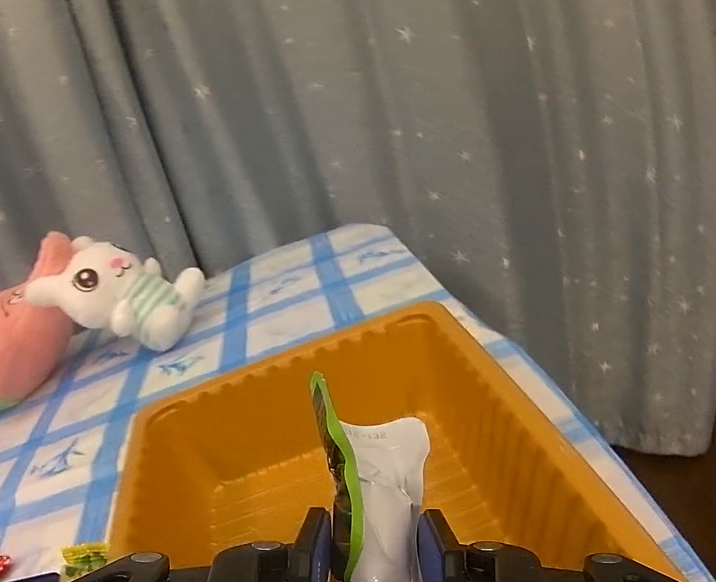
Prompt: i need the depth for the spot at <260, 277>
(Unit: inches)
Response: The spot at <260, 277> sits 28.1 in from the camera.

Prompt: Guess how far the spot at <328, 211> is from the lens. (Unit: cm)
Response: The range from the camera to the spot at <328, 211> is 87.3 cm.

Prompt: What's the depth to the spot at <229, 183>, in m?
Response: The spot at <229, 183> has a depth from the camera of 0.771 m.

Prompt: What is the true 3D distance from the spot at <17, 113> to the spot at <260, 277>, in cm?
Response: The segment joining the spot at <17, 113> and the spot at <260, 277> has a length of 52.4 cm.

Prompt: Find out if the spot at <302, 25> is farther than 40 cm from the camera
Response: Yes.

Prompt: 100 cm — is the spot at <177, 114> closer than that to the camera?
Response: Yes.

